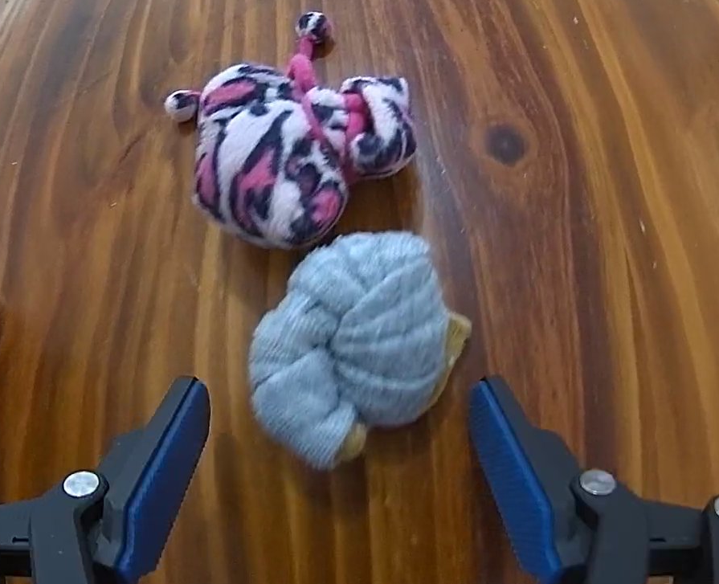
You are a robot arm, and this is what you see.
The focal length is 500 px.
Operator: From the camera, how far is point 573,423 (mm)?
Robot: About 128 millimeters
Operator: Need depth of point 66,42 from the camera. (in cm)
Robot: About 19.6 centimeters
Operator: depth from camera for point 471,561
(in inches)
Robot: About 4.7 inches
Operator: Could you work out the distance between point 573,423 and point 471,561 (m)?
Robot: About 0.048 meters
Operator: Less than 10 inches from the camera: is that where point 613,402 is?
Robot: Yes
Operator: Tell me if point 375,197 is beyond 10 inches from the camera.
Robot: No
